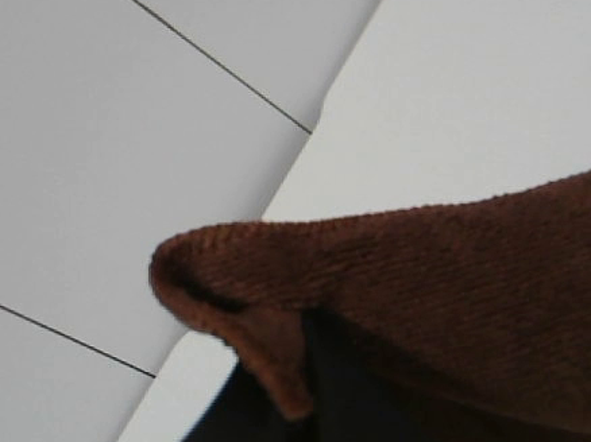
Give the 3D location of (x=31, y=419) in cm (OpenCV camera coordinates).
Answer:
(-33.3, 25.0, 85.8)

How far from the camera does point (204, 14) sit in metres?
0.86

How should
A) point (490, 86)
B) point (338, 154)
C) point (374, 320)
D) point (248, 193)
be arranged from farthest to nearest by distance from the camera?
point (248, 193)
point (338, 154)
point (490, 86)
point (374, 320)

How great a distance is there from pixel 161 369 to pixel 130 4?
486 millimetres

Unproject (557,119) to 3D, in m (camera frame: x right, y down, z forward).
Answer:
(0.229, -0.089, 0.583)

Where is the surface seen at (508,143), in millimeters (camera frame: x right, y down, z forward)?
(196, -72, 616)

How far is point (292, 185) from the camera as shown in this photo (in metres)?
0.90

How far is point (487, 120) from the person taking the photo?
0.66 meters

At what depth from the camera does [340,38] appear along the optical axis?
97.0 centimetres

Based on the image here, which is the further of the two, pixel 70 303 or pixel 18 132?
pixel 70 303

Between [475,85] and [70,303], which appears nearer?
[475,85]

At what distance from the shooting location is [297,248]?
118 mm

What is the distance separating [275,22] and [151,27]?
0.582 ft

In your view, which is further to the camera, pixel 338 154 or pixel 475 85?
pixel 338 154

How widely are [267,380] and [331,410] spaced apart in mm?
11

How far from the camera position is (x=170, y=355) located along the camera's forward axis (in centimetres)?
91.9

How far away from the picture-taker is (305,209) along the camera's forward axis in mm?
845

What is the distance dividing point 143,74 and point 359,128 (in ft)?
0.93

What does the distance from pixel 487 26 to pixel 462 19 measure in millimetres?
57

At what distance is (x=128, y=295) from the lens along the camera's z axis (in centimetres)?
88.6

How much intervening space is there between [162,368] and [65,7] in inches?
19.11

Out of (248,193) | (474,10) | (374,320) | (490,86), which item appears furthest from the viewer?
(248,193)

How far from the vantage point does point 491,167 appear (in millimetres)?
615
